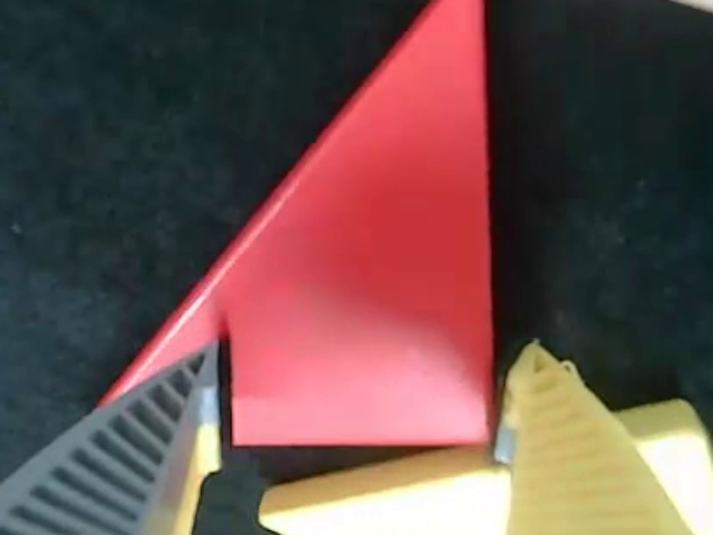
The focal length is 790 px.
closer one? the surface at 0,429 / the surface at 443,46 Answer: the surface at 443,46
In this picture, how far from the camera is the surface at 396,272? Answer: 0.108m
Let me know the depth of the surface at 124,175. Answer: 0.109m
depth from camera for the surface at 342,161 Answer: 0.105m
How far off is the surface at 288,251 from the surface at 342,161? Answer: 0.015m
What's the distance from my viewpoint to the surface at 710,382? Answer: 0.116m
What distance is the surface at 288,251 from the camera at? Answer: 0.110m
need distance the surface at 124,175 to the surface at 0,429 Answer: 0.054m
